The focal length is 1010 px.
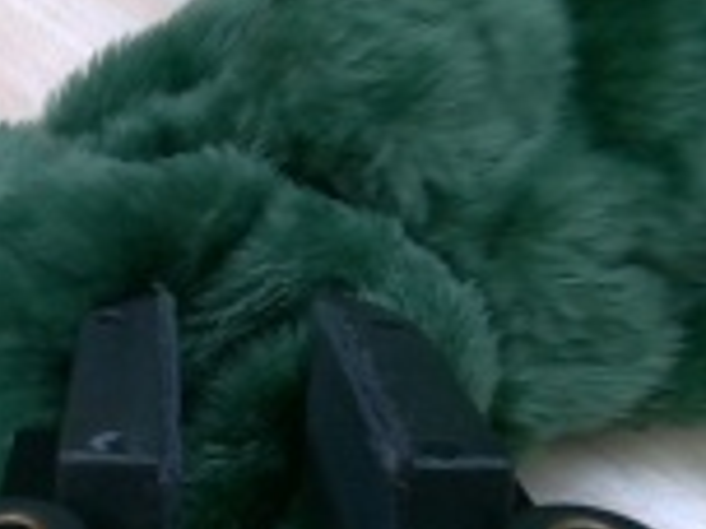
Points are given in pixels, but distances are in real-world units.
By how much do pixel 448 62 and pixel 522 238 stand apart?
22 millimetres

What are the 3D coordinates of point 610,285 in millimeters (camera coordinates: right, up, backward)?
(28, -2, -121)

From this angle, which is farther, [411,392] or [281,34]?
[281,34]

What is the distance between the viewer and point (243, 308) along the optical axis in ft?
0.308

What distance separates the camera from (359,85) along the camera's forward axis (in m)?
0.112

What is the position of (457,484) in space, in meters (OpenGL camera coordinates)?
(0.007, -0.015, -0.070)

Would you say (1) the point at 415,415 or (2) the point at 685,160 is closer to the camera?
(1) the point at 415,415

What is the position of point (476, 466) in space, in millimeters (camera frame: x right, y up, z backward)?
(8, -14, -71)

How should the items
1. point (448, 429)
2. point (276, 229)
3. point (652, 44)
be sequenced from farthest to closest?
point (652, 44) > point (276, 229) > point (448, 429)

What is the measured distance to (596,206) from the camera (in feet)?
0.392

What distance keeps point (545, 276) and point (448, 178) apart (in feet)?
0.053

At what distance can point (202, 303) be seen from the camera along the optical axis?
9.4cm

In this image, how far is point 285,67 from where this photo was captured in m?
0.115

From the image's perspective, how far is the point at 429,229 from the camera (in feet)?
0.381

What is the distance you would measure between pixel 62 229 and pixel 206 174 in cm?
1.6

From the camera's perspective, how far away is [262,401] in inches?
3.55

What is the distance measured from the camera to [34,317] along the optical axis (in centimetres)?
8.9

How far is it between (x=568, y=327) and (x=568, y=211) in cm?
1.3

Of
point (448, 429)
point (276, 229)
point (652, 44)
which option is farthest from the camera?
point (652, 44)

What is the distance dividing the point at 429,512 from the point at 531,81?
0.061m

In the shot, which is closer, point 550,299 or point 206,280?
point 206,280

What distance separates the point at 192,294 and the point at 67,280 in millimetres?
12

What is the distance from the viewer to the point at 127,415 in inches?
2.83
